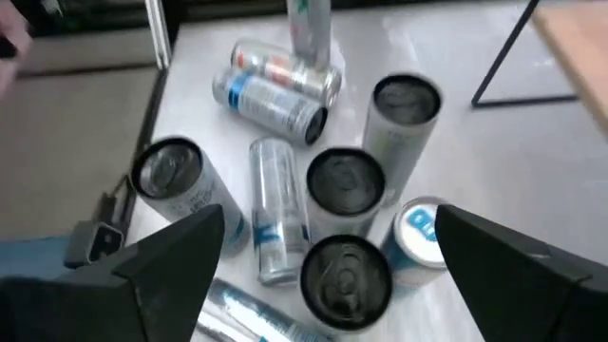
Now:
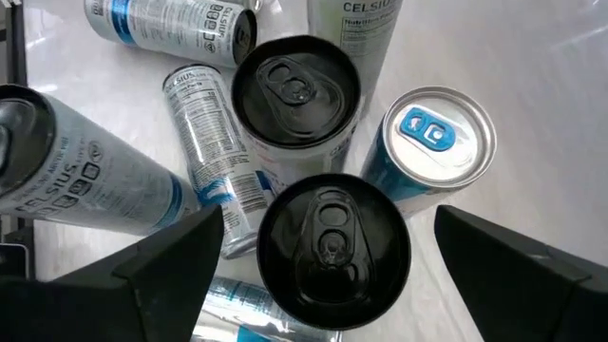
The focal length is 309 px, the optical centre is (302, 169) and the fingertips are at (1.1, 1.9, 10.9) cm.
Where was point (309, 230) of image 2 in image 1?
[335, 267]
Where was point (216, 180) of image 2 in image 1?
[271, 223]
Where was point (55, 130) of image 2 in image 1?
[201, 169]
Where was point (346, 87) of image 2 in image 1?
[377, 185]
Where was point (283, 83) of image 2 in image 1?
[340, 174]
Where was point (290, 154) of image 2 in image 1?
[332, 218]
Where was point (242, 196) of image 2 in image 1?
[288, 240]
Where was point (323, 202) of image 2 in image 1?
[346, 251]
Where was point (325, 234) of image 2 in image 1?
[343, 271]
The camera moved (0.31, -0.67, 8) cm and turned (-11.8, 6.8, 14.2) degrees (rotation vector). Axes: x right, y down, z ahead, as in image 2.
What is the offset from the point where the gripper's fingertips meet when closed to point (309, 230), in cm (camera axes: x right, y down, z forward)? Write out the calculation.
Same point in image 1: (335, 267)
Lens distortion: small
Without the rotation = (335, 267) rotated by (11.8, -6.8, -14.2) degrees = (312, 194)
Shift in y = 194 - 230 = -36 px
Pixels from centre = 194 - 169 = 25 px
Depth = (focal length * move down - pixels from centre * move ahead) / shift = (309 * (-0.67) - 25 * 8) / (-36) = (-207.03 - 200) / (-36) = -407.03 / (-36) = 11.3 cm
Right of the camera = (x - centre x) * depth / focal length = (309 - 302) * 11.3 / 309 = 0.3 cm
Down from the camera = (y - centre y) * depth / focal length = (230 - 169) * 11.3 / 309 = 2.2 cm
Offset = (right, down, depth) - fingertips = (0.3, 2.2, 11.3) - (1.1, 1.9, 10.9) = (-0.8, 0.3, 0.4) cm
Between the fingers? yes
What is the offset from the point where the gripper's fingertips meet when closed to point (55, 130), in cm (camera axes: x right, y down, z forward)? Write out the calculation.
Same point in image 1: (201, 169)
Lens distortion: small
Without the rotation = (201, 169) rotated by (11.8, -6.8, -14.2) degrees = (152, 135)
Shift in x = 152 - 55 = 97 px
Pixels from centre = 152 - 302 = -150 px
Depth = (focal length * move right - pixels from centre * move ahead) / shift = (309 * 0.31 - (-150) * 8) / 97 = (95.79 - (-1200)) / 97 = 1295.79 / 97 = 13.4 cm
Right of the camera: about -10.9 cm
Down from the camera: about -1.7 cm
Offset = (right, down, depth) - fingertips = (-10.9, -1.7, 13.4) - (1.1, 1.9, 10.9) = (-12.0, -3.6, 2.5) cm
Between the fingers? no
